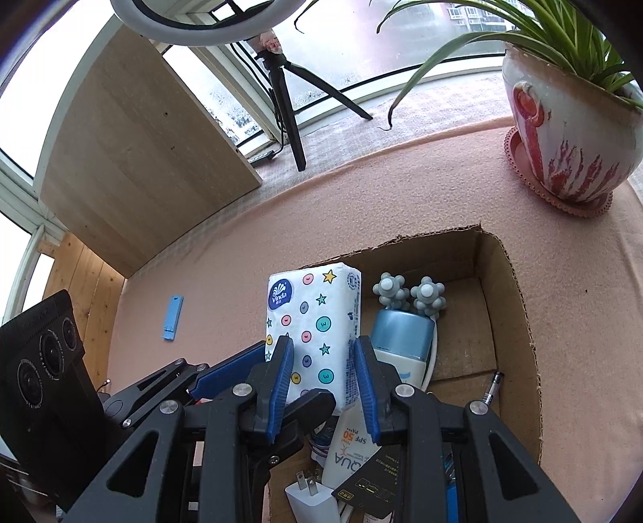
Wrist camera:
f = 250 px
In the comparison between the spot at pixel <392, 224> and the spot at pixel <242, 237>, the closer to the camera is the spot at pixel <392, 224>.
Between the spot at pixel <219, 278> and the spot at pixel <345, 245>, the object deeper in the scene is the spot at pixel <219, 278>.
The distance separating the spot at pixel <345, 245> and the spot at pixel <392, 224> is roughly 2.2 in.
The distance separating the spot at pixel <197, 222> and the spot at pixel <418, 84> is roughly 20.1 in.
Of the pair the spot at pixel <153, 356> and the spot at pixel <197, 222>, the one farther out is the spot at pixel <197, 222>.
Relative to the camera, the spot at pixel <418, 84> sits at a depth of 13.0 in.
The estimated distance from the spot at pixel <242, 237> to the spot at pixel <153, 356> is 11.0 in.
